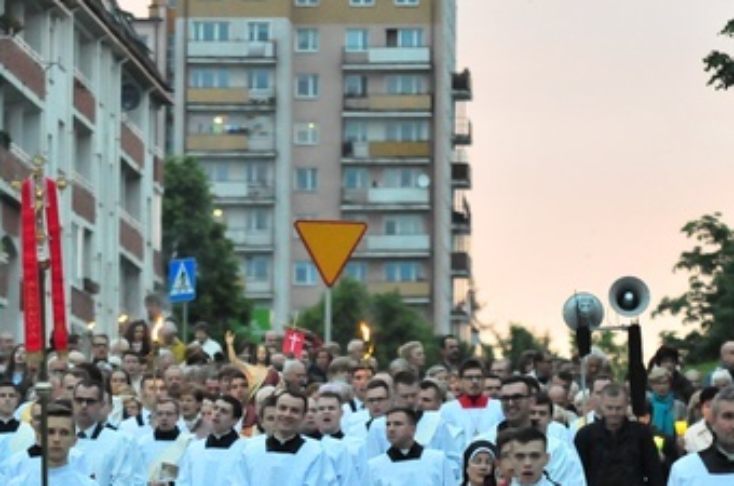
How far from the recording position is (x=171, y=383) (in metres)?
26.6

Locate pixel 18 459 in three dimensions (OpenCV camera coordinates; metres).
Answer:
(-1.79, 1.11, 17.23)

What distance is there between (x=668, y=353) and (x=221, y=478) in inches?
217

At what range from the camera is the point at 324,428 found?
22499 millimetres

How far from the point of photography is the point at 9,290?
79.4m

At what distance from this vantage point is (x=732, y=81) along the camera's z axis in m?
63.4

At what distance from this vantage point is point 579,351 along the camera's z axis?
28146mm

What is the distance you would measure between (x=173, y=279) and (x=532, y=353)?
1544 cm

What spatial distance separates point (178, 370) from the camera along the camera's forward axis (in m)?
27.4

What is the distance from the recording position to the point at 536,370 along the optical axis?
29.1 m

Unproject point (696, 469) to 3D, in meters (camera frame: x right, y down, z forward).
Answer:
(1.51, 1.04, 15.47)

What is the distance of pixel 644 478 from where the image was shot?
23132 millimetres

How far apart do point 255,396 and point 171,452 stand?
6.07ft

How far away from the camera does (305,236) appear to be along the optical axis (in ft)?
91.4

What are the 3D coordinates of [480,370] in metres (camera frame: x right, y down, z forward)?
(0.86, 0.96, 25.47)

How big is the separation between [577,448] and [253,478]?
2.81 meters
